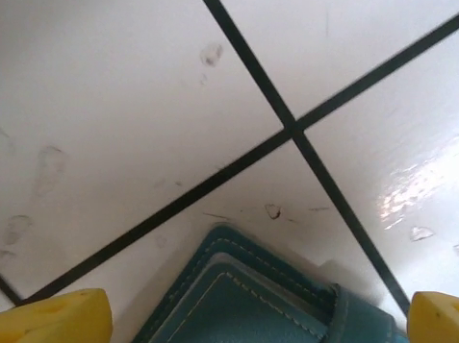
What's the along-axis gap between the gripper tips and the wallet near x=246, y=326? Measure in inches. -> 0.4 inches.
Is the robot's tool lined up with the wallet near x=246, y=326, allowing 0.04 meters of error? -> Yes.
